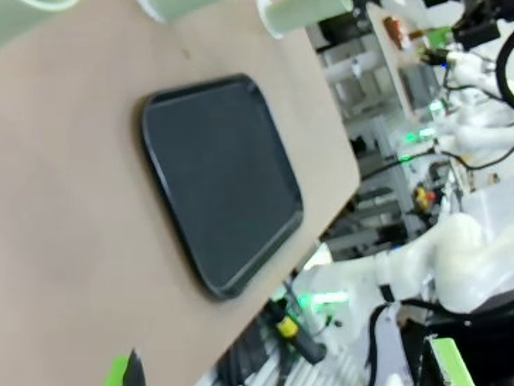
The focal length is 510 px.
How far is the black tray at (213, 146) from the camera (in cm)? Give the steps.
Actual size: about 26.0 cm
Opposite edges: (190, 87), (260, 266)
Size in the image = sqrt((260 - 190)^2 + (266 - 87)^2) = 192 px
Depth = focal length * actual size / size in the image = 510 * 26.0 / 192 = 69.1 cm
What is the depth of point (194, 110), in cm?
66.9
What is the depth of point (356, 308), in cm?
109.1
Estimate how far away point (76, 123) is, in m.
0.484
